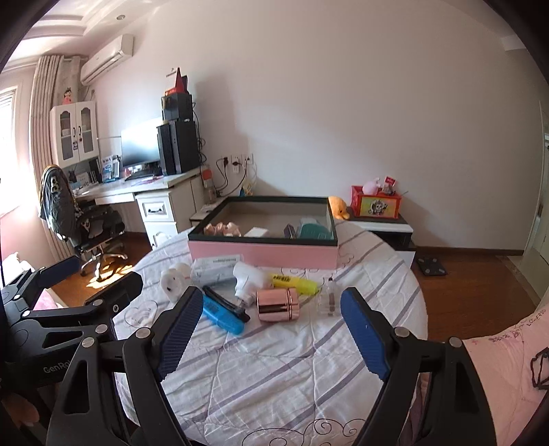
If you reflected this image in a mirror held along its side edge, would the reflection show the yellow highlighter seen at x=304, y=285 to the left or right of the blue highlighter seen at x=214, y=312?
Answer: left
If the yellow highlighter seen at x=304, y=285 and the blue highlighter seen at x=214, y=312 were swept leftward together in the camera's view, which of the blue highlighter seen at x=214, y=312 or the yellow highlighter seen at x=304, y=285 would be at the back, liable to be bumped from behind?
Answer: the yellow highlighter
